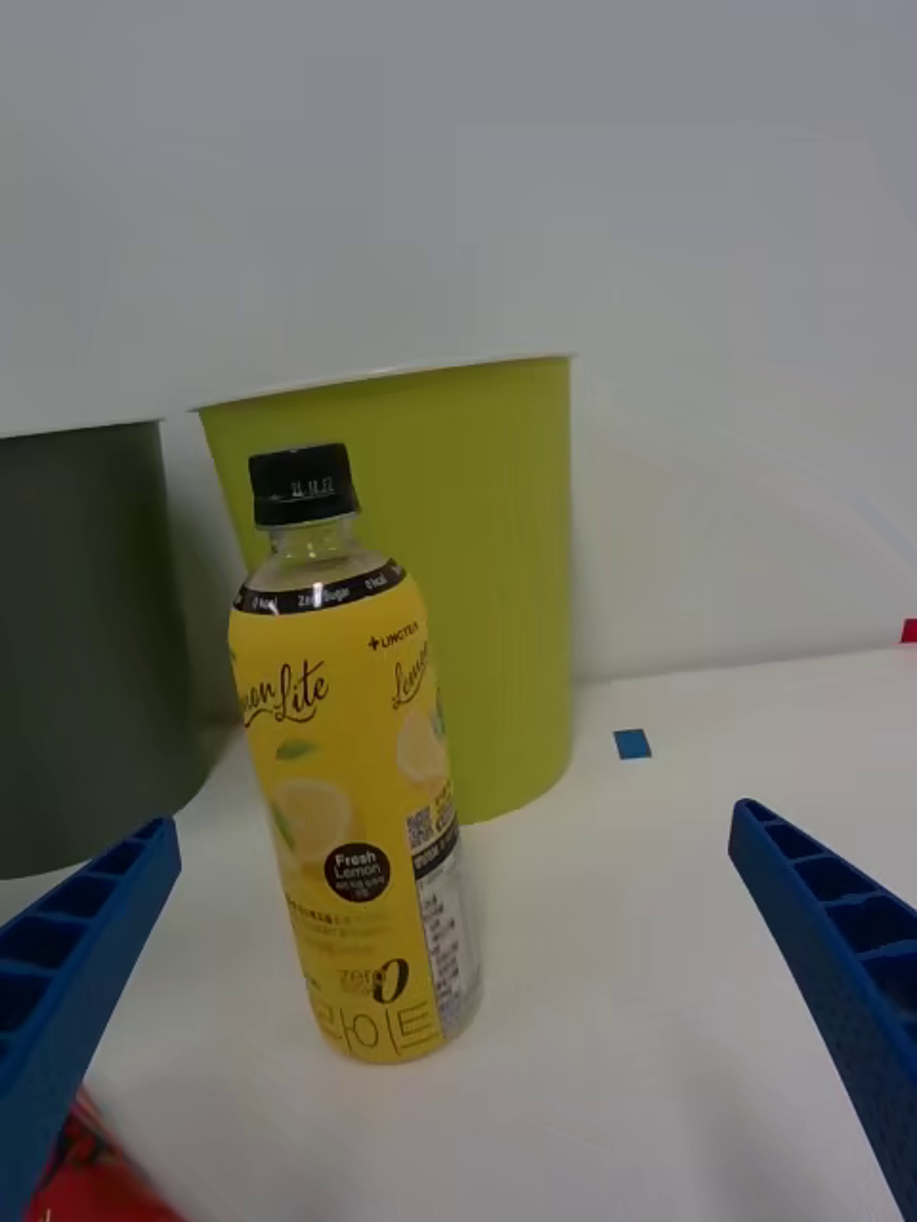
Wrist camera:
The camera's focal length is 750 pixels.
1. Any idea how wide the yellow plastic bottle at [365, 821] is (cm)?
6.0 cm.
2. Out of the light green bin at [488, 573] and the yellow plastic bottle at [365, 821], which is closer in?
The yellow plastic bottle.
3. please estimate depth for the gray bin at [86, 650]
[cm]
39.3 cm.
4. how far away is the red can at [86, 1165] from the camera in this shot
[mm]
180 mm.
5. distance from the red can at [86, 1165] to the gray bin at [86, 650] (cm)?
26.3 cm.
